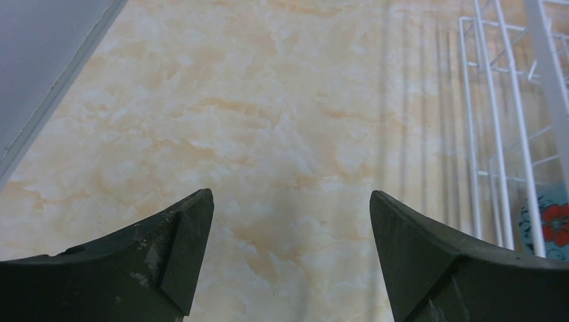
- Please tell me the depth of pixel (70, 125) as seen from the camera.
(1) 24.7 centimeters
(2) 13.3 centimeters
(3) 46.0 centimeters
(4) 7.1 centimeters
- (1)
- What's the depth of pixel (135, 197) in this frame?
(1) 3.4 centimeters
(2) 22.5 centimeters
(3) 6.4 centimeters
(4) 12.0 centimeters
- (2)
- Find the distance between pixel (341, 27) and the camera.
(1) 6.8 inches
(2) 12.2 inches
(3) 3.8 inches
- (2)
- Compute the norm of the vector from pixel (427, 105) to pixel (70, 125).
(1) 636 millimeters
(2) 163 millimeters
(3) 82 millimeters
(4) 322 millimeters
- (4)
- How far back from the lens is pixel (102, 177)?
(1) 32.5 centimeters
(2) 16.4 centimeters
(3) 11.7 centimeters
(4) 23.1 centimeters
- (4)
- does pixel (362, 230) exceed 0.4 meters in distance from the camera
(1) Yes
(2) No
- (2)
